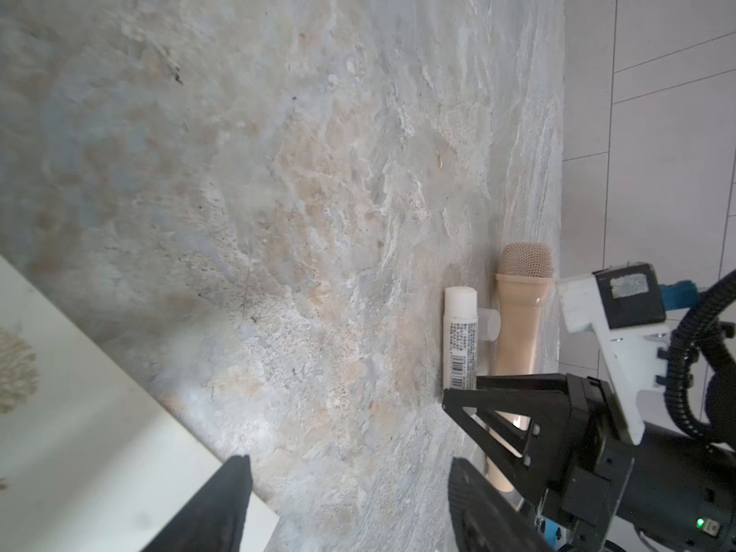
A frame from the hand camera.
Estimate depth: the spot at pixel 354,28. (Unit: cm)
17.0
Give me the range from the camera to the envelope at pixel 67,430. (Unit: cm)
8.8
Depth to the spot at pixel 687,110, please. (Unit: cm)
43.6
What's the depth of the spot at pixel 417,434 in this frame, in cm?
23.0
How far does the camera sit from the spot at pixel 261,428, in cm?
13.5
